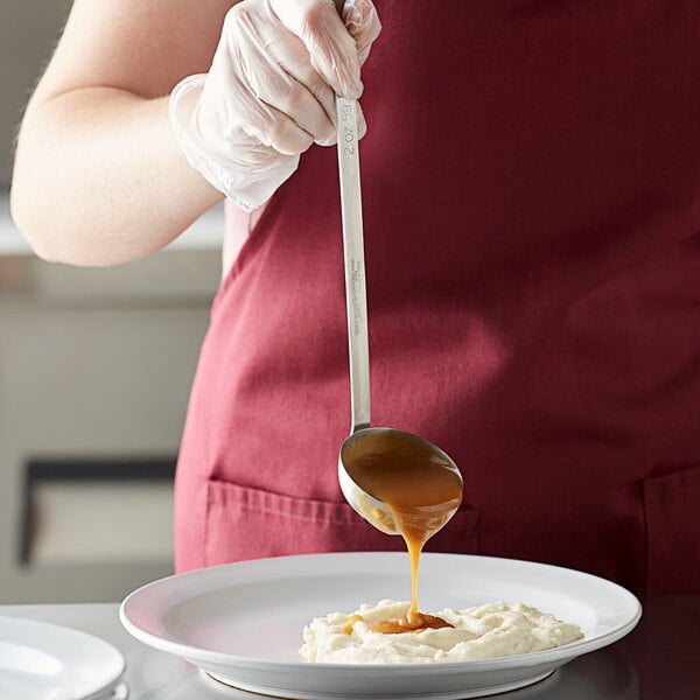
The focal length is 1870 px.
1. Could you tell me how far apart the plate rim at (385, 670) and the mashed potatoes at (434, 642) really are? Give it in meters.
Estimated: 0.084 m.
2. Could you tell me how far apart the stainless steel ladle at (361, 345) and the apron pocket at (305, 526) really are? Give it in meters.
Estimated: 0.173 m.
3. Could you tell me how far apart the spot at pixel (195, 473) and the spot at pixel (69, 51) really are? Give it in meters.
Estimated: 0.292 m.
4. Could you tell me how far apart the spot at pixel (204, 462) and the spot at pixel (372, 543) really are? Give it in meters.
Estimated: 0.138 m.
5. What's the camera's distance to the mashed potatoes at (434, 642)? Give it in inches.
It's roughly 36.5 in from the lens.
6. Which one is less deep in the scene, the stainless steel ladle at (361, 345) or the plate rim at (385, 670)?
The closer one is the plate rim.
